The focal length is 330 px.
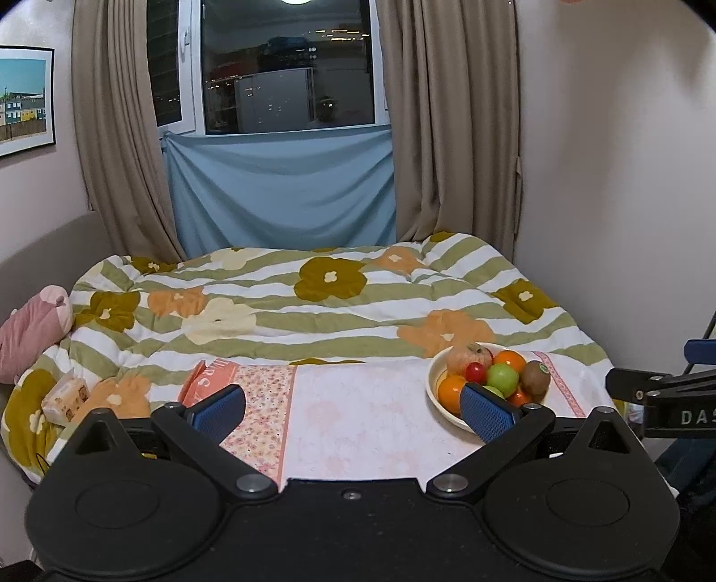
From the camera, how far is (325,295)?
1.102 meters

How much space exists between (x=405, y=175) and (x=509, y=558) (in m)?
1.486

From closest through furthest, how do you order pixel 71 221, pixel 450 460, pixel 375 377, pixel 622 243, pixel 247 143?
1. pixel 450 460
2. pixel 375 377
3. pixel 622 243
4. pixel 71 221
5. pixel 247 143

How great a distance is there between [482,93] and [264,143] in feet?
3.450

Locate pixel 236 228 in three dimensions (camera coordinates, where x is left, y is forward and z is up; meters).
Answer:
(0.592, 1.609, 0.428)

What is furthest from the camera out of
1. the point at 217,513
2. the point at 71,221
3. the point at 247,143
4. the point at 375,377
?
the point at 247,143

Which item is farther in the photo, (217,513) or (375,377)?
(375,377)

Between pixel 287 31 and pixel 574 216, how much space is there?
1.542 m

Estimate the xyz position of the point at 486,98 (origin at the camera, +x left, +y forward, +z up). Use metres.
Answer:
(-0.600, 1.183, 0.959)

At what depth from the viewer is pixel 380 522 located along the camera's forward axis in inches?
2.03

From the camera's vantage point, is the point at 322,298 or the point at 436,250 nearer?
the point at 322,298

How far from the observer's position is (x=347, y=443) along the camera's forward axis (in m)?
0.427

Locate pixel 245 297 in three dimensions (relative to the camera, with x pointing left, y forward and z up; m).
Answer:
(0.370, 1.122, 0.053)

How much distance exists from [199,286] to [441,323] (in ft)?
2.895

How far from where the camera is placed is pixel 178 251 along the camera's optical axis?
152.3 centimetres

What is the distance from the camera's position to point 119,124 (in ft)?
3.468

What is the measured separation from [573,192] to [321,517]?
4.597 ft

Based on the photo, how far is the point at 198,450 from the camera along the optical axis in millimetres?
72

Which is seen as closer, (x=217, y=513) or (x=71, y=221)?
(x=217, y=513)

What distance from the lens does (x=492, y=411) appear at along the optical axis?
0.362 ft

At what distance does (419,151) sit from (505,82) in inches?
22.63

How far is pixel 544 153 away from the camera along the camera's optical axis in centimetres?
114.3

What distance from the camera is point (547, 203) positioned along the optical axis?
3.979 feet
